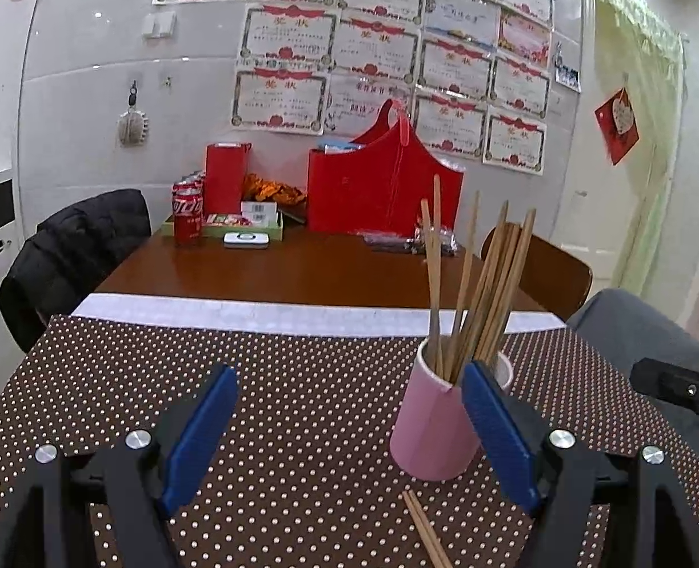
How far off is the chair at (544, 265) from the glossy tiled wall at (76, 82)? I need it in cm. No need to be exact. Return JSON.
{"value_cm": 153}
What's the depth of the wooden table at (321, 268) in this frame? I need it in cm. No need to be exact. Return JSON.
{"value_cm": 68}
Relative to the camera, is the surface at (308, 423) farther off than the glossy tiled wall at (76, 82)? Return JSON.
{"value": false}
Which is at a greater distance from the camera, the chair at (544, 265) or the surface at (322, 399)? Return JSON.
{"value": "chair at (544, 265)"}
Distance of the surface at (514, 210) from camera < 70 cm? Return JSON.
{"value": false}
